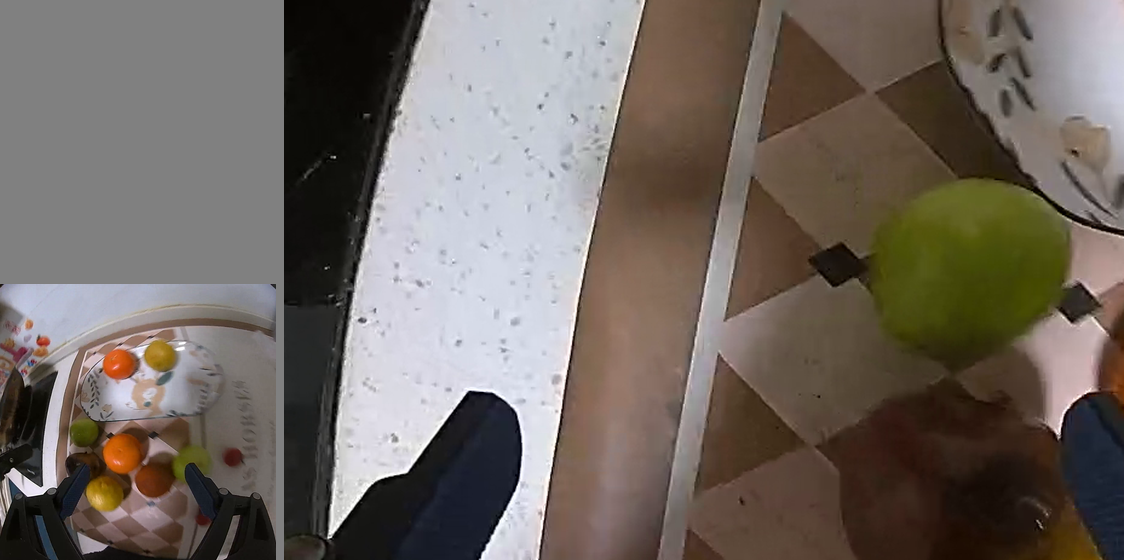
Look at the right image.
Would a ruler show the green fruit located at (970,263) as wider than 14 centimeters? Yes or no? No
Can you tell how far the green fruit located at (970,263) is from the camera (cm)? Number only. 19.3
